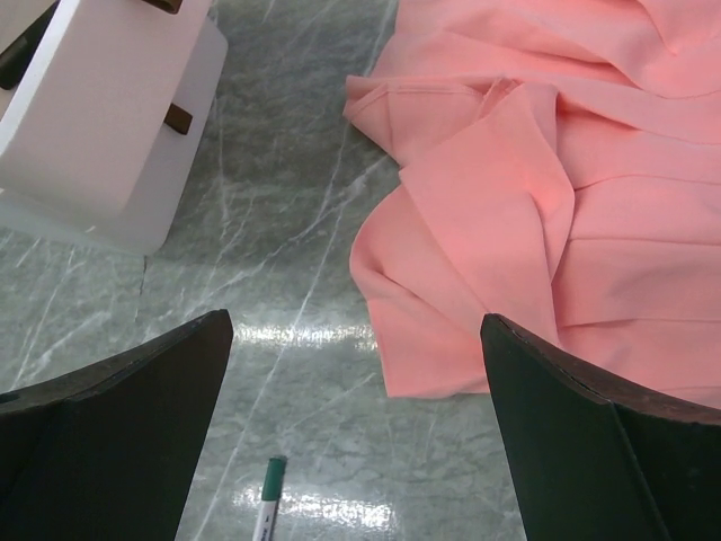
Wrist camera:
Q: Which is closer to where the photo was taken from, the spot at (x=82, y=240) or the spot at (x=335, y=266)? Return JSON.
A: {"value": "spot at (x=335, y=266)"}
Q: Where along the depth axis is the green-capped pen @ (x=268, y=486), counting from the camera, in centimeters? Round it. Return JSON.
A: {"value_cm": 35}
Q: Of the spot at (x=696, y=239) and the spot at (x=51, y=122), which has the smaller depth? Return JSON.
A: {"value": "spot at (x=51, y=122)"}
